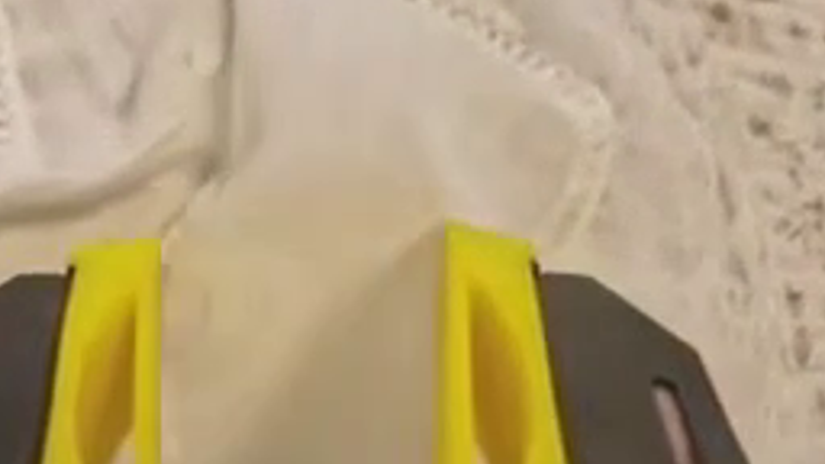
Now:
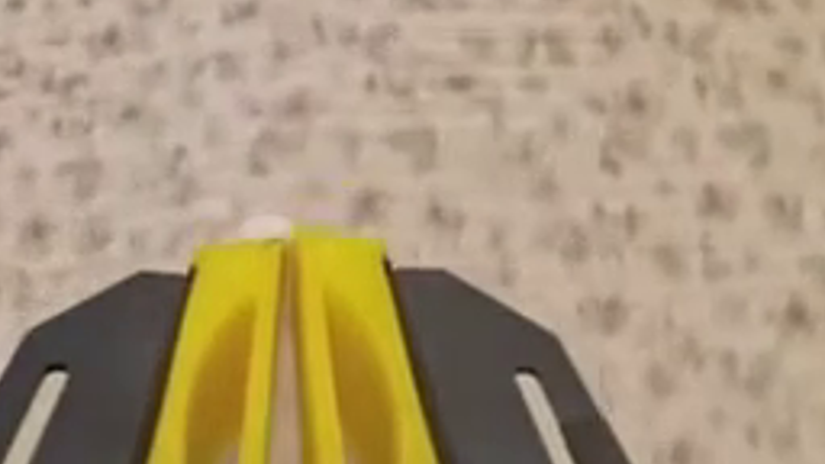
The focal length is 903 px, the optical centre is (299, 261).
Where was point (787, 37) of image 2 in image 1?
out of view
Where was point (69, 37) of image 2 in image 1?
out of view
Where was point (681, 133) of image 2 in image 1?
out of view
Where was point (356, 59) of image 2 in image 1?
out of view
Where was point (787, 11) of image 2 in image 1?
out of view
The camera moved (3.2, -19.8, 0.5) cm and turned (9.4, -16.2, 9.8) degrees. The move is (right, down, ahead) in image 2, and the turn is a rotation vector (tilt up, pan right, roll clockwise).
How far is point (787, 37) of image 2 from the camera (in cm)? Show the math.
Match in image 1: out of view, so can't triangulate
Depth by eye ≈ 30.1 cm
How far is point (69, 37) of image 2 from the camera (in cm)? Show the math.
Match in image 1: out of view, so can't triangulate
Depth by eye ≈ 34.3 cm
